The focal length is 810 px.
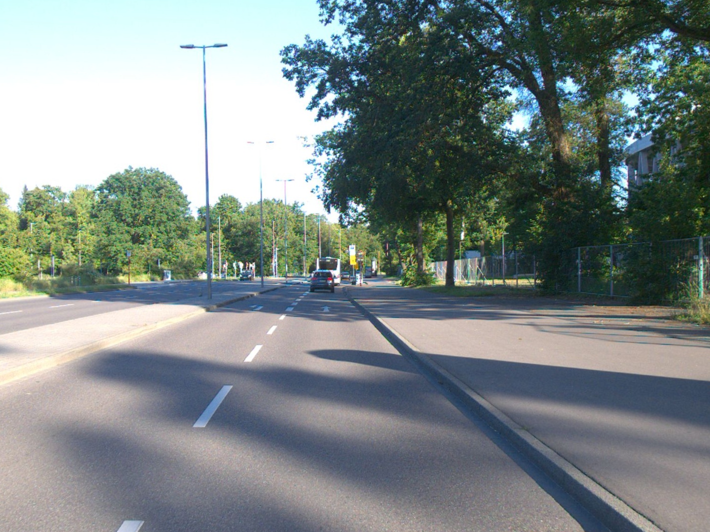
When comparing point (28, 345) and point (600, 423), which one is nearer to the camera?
point (600, 423)

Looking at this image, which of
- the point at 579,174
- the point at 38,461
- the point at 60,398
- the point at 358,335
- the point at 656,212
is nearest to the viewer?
the point at 38,461

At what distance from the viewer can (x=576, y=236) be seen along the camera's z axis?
115ft

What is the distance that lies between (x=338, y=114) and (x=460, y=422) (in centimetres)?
3447

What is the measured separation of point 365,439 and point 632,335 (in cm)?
995

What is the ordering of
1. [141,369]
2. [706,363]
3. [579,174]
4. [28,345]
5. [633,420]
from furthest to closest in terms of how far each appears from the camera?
1. [579,174]
2. [28,345]
3. [141,369]
4. [706,363]
5. [633,420]

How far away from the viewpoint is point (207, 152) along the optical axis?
4027 centimetres

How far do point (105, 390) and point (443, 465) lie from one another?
5314mm

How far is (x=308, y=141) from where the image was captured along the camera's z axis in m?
65.5

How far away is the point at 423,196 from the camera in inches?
2023

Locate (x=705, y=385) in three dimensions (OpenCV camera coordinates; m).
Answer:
(4.12, 1.34, 9.67)

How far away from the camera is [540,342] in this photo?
15.5m

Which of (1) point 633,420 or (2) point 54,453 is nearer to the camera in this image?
(2) point 54,453

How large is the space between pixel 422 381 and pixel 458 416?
2.76 meters

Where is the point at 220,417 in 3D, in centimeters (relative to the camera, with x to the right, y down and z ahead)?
(-141, 153, 845)

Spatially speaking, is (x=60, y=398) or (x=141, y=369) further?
(x=141, y=369)

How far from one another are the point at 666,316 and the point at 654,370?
395 inches

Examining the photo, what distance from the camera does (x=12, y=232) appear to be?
6334cm

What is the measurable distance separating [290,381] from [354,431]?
3564mm

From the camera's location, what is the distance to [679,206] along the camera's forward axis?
2655 centimetres

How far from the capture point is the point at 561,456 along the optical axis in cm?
659

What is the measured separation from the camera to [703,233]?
27014 mm

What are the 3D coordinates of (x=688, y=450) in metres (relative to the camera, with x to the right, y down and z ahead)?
(2.64, 1.40, 6.49)
